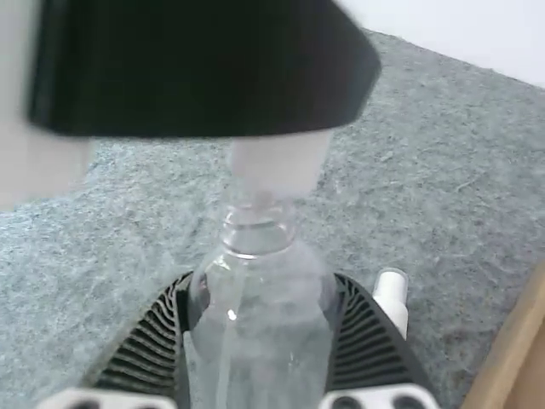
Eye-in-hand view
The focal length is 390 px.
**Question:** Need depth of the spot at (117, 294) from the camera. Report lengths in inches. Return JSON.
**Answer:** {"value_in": 9.5}

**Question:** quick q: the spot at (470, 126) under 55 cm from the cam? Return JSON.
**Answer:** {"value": true}

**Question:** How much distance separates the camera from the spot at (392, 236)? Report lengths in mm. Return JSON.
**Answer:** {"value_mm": 253}

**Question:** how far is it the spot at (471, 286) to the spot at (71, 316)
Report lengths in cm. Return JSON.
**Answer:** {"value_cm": 23.9}

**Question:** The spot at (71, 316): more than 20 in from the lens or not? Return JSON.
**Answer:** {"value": false}

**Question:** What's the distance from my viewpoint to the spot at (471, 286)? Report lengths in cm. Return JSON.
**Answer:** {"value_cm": 22.9}

